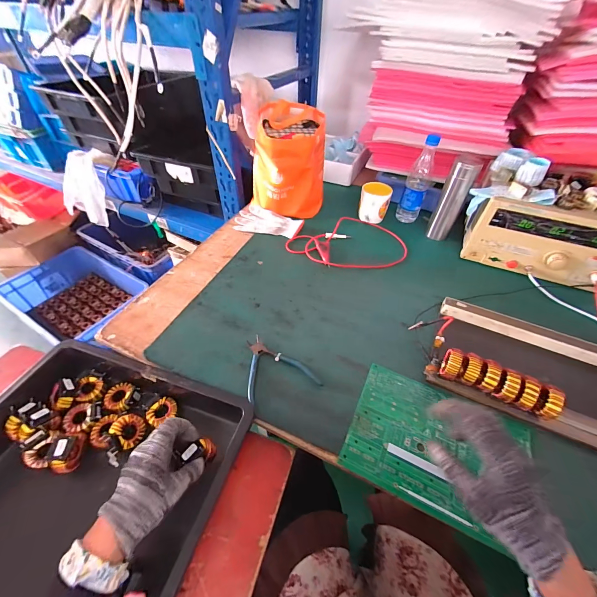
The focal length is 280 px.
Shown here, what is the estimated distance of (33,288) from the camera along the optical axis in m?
1.393

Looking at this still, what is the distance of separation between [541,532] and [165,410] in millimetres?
479

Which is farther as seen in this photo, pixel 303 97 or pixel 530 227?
pixel 303 97

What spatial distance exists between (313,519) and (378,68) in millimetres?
1101

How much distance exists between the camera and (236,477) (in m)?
0.417

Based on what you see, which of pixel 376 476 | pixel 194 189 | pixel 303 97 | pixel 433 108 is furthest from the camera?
pixel 303 97

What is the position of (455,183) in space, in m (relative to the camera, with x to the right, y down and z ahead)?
(0.382, -0.279, 0.687)

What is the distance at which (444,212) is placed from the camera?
74.2cm

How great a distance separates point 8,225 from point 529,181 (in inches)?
86.92

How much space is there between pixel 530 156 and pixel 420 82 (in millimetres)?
368

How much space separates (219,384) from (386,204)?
0.634 meters

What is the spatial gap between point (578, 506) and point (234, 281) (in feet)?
2.151

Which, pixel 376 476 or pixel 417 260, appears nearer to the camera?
pixel 376 476

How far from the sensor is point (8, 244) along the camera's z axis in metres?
1.309

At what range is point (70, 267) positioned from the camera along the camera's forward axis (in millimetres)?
1494

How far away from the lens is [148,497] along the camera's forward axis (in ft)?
0.967

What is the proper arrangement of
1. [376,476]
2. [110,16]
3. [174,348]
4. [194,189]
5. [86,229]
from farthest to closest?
[86,229], [194,189], [110,16], [174,348], [376,476]

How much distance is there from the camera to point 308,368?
1.659 ft

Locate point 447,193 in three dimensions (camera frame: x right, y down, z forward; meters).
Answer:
(0.374, -0.265, 0.713)

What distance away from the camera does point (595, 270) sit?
0.617m

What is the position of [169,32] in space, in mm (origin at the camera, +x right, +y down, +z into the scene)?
(-295, -611, 651)

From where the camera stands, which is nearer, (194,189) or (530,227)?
(530,227)

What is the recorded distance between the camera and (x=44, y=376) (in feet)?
1.503
